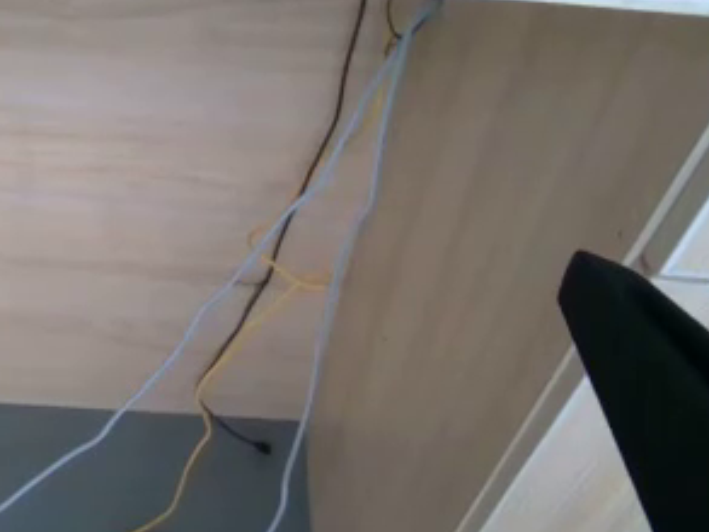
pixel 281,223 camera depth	1.008 m
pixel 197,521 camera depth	1.143 m
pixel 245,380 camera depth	1.212 m
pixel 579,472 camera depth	0.527 m
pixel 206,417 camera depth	1.257 m
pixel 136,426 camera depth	1.220 m
